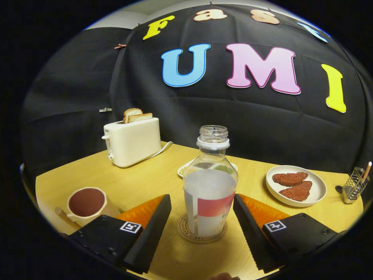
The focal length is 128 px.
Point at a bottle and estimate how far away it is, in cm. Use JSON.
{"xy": [210, 186], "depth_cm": 10.4}
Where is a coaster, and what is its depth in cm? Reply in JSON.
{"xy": [201, 238], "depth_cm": 14.0}
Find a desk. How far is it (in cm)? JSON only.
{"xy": [138, 178], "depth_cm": 32.3}
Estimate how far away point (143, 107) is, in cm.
72.4
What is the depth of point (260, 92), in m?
0.467
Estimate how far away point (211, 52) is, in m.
0.477
